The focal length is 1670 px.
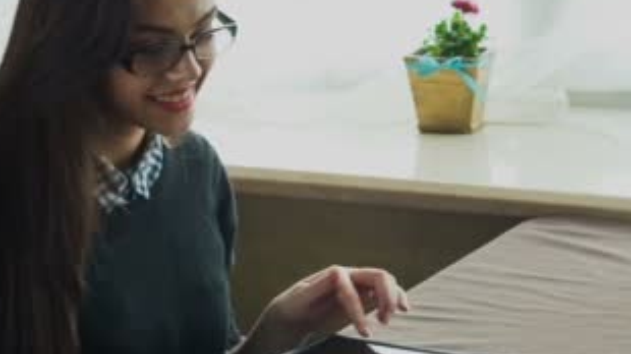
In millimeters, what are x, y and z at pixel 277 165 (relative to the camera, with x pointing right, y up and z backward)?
(-53, 16, -2349)

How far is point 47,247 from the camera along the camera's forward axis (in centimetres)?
155

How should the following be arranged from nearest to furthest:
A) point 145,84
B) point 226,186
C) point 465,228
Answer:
1. point 145,84
2. point 226,186
3. point 465,228

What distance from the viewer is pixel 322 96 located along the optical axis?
2656mm

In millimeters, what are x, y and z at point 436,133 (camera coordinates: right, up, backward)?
(179, 65, -2475)

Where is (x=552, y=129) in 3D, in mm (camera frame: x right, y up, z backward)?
(355, 72, -2495)

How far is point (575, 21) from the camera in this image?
97.2 inches

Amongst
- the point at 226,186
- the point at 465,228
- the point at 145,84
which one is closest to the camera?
the point at 145,84

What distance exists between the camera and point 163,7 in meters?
1.58

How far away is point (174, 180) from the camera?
1.78 m

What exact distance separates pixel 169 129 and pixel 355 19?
1.03 m

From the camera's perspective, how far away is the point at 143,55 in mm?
1582

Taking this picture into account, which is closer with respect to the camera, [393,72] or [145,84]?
[145,84]

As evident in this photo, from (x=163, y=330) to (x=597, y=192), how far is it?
67 centimetres

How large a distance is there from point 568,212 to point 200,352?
573 millimetres

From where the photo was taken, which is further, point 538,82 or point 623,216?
point 538,82

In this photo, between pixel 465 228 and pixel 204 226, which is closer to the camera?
pixel 204 226

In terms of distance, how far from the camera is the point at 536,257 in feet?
6.34

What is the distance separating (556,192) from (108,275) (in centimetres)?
70

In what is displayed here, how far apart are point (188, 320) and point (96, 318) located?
0.48 feet

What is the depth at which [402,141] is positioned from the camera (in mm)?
2468

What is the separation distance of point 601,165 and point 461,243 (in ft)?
0.73

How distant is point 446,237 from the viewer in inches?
89.3
